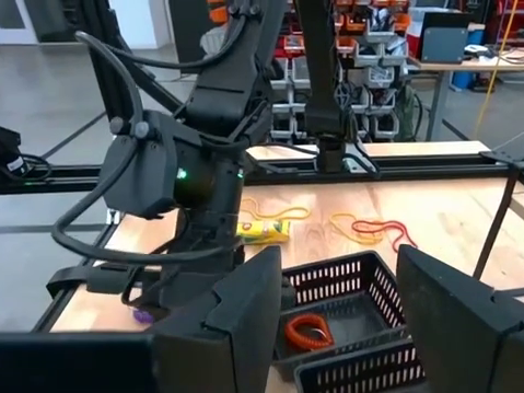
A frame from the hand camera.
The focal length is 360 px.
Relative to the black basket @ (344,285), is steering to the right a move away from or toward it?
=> toward
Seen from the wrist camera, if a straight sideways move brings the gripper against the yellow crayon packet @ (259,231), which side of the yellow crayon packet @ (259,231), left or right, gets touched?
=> right
